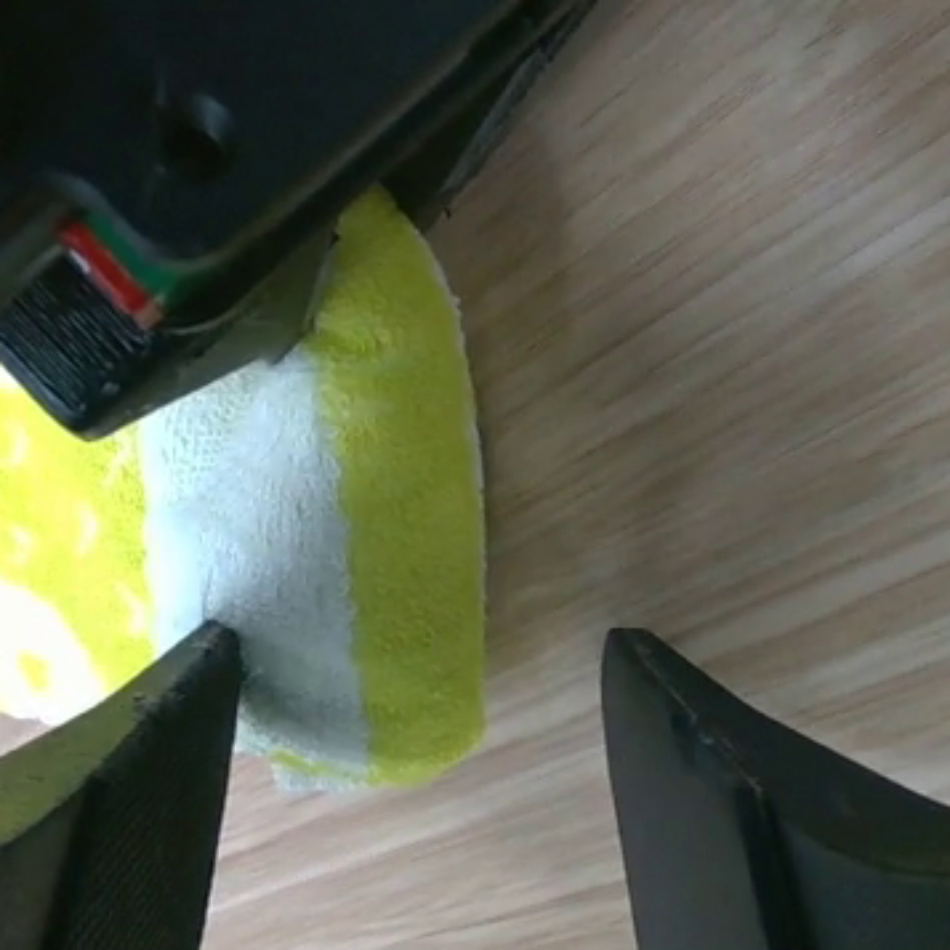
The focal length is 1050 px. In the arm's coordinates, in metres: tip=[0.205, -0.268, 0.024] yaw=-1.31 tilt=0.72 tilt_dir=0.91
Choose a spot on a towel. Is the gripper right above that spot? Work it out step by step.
Towel: at (296, 506)
Going straight down, the gripper lands at: (431, 655)
Offset right in the image ≈ -0.012 m
Offset up in the image ≈ 0.025 m
Image right, in the arm's axes = (cos(yaw), sin(yaw)) = (cos(-1.31), sin(-1.31)) = (0.258, -0.966)
Image up, in the arm's axes = (-sin(yaw), cos(yaw)) = (0.966, 0.258)
Move = offset right · image right + offset up · image up = -0.012 · (0.258, -0.966) + 0.025 · (0.966, 0.258) = (0.021, 0.018) m
New position = tip + move = (0.205, -0.268) + (0.021, 0.018) = (0.226, -0.250) m
Length of the move = √(0.021² + 0.018²) = 0.028 m
Lined up (within 0.02 m)? 0.028 ≥ 0.02, so no
